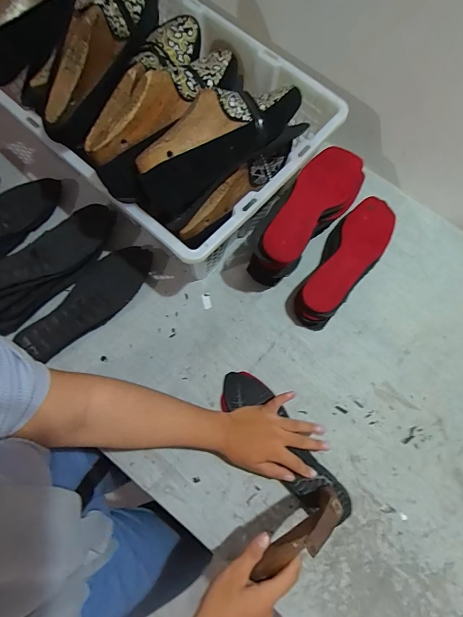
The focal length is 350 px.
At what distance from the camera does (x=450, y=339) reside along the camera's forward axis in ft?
1.933

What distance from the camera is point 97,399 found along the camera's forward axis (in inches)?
13.98

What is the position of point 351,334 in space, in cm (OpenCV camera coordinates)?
(20.2, 4.4, 58.8)

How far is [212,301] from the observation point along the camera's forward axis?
59.5 cm

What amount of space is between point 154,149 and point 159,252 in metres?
0.230

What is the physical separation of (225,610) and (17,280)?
0.510 m

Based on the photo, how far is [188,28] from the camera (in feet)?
1.549

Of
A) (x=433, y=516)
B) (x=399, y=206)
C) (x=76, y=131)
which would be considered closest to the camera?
(x=76, y=131)

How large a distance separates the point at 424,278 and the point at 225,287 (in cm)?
35.3

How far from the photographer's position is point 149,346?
567 mm

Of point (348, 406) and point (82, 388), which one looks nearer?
point (82, 388)

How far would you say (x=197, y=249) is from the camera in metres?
0.446

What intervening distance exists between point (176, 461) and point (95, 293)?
0.288 metres

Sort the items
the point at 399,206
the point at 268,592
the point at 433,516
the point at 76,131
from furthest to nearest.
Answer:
the point at 399,206 > the point at 433,516 > the point at 76,131 > the point at 268,592

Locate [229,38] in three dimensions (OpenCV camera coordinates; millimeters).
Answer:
(-3, -427, 549)

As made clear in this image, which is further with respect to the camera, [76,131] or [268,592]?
[76,131]

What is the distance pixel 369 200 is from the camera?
0.602 metres

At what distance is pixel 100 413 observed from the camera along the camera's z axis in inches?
14.05

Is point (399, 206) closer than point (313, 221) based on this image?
No

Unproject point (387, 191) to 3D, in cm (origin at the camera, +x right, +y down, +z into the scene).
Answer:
(29.9, -22.5, 66.7)

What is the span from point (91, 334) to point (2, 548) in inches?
14.40

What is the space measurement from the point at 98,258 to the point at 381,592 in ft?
2.127

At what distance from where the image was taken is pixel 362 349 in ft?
1.917
